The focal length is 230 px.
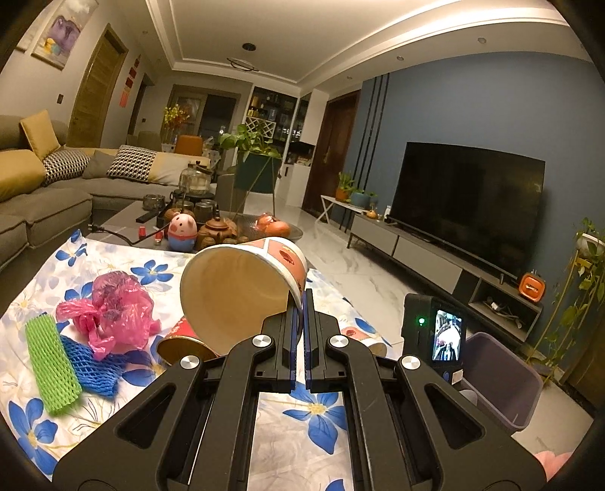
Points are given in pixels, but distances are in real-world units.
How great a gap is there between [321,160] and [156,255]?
4.03 m

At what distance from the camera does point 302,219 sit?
334.3 cm

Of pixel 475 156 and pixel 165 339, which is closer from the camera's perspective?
pixel 165 339

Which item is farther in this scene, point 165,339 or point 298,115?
point 298,115

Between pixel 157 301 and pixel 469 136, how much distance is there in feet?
7.49

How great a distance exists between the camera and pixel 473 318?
126.0cm

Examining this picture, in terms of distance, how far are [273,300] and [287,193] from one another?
4.38m

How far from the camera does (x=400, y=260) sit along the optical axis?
1.73 m

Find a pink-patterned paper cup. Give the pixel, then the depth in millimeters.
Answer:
[242, 287], 153 millimeters

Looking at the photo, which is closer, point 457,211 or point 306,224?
point 457,211

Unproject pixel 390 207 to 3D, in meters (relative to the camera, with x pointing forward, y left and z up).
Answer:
(2.237, -0.917, 0.338)

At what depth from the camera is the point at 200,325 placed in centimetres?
12.7

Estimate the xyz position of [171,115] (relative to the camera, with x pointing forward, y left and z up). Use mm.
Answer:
(2656, 1930, 1859)

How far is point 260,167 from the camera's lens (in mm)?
825

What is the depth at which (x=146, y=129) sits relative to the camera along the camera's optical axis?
3626 mm

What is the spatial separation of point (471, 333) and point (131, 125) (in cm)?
565.2

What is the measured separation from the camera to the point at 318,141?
4.23 metres

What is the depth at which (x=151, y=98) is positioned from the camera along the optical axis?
3.40 metres
